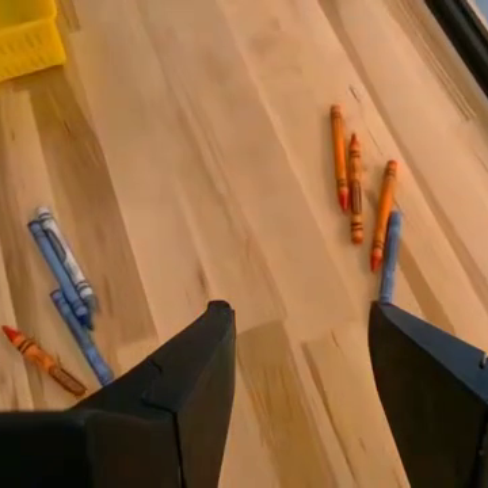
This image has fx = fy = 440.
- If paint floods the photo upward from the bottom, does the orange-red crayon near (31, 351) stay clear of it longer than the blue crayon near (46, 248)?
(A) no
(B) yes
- A
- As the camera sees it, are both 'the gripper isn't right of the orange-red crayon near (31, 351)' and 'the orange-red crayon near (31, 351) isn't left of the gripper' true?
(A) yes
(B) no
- B
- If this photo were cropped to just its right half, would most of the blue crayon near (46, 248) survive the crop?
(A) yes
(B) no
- B
